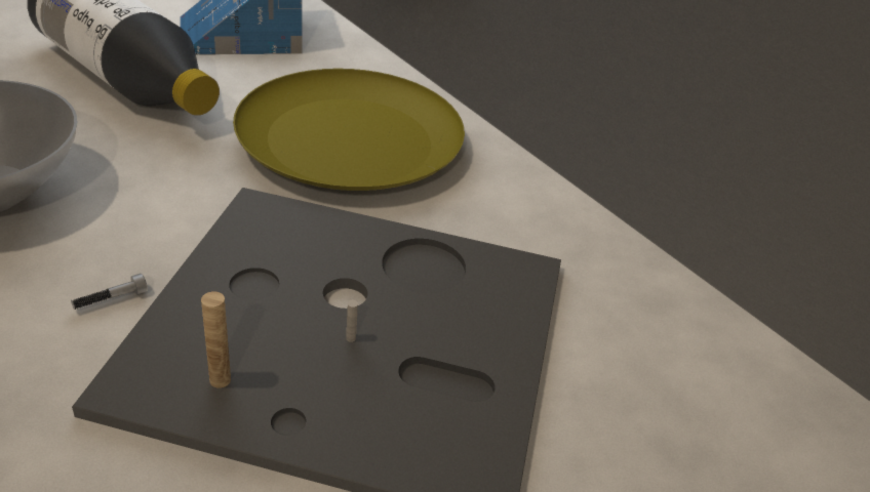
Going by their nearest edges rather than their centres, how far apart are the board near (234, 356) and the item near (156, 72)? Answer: 81 mm
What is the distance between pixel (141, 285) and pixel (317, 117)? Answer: 224 mm
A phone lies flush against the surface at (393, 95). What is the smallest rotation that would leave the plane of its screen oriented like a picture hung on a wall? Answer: 64°
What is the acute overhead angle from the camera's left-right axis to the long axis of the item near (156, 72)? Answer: 44°
